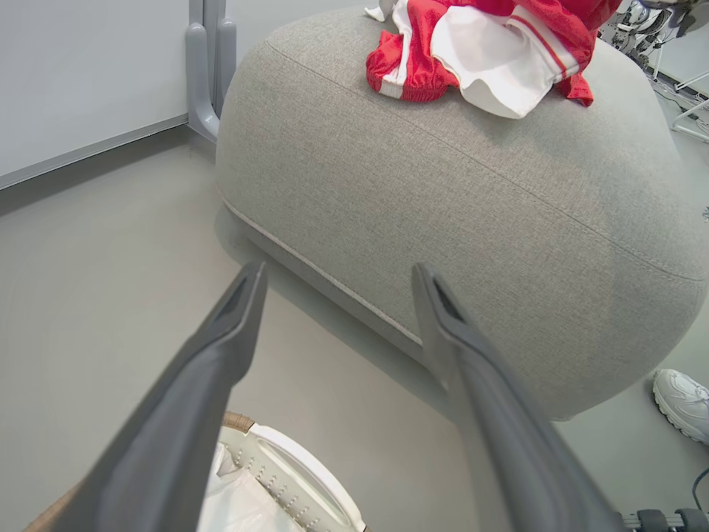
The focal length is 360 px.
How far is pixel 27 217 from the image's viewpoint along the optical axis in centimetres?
50.0

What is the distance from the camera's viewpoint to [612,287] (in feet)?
1.066

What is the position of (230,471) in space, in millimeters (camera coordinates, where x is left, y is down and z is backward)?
(115, 192, -330)

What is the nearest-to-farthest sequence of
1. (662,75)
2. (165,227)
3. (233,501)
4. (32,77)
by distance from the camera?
(233,501), (32,77), (165,227), (662,75)

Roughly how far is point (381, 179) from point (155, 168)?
507 millimetres

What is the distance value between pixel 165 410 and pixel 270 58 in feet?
1.332

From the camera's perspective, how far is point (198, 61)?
0.593 m

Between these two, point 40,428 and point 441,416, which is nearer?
point 40,428

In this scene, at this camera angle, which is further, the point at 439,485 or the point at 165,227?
the point at 165,227

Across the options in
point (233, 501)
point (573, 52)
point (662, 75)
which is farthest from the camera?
point (662, 75)

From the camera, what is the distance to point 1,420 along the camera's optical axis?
348 mm

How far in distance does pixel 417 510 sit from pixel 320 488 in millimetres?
218

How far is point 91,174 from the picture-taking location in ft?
1.929

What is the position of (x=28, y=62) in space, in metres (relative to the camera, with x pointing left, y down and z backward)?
(0.403, -0.252, -0.391)

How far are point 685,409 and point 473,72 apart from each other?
2.263ft

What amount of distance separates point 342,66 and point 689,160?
2250mm

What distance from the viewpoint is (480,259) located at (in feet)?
1.147

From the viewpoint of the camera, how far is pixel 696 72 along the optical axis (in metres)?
2.594

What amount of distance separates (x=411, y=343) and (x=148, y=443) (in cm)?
42.8

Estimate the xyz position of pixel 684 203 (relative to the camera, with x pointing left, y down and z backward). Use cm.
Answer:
(-32.8, -6.2, -36.5)

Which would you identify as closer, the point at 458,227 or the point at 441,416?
the point at 458,227

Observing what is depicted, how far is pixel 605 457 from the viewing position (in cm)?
56.9

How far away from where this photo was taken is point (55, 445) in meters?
0.353
